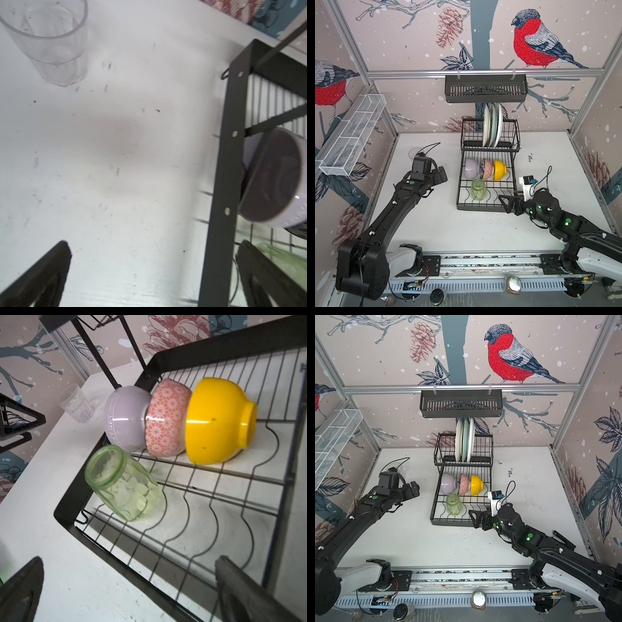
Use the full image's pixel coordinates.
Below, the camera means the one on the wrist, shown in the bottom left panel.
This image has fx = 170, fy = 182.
Input: Tell me how far into the scene the pink-patterned bowl seen at (168, 419) sits, measured from the camera.
Output: I'd estimate 23 centimeters.
Input: Checking: how far is pixel (216, 601) from my camera right now?
Output: About 20 centimeters from the camera.
Input: Estimate the distance between the camera and pixel (150, 418).
Output: Roughly 23 centimeters from the viewpoint.
Input: So how far away from us is pixel (166, 500) in this picture?
Output: Depth: 28 centimeters.
Input: depth from camera for pixel (257, 600)
Output: The depth is 7 centimeters.
